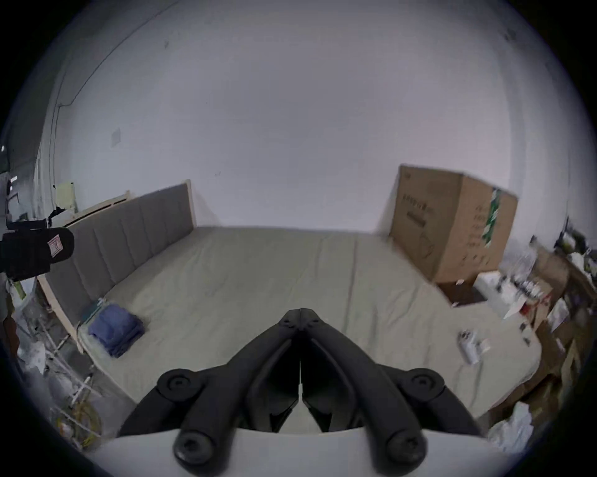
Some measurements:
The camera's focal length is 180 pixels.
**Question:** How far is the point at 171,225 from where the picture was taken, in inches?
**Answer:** 38.7 inches

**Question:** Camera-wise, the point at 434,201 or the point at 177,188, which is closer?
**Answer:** the point at 434,201

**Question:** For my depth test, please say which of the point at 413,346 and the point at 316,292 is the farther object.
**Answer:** the point at 316,292

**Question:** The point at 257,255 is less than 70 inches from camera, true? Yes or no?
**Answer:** yes

